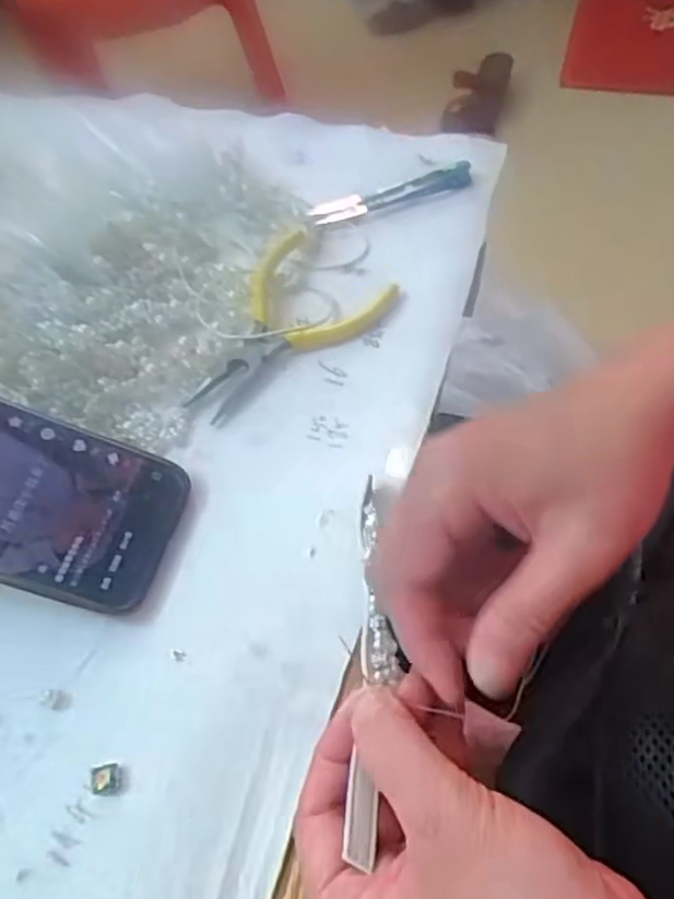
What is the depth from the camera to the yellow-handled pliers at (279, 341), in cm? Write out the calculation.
Edge pixels: (294, 232), (193, 408)
Actual size across the view ≈ 10.9 cm
Apparent size = √((294 - 193)² + (408 - 232)²) = 203 px
Focal length ≈ 760 px
Depth = focal length × actual size / apparent size = 760 × 10.9 / 203 = 40.8 cm
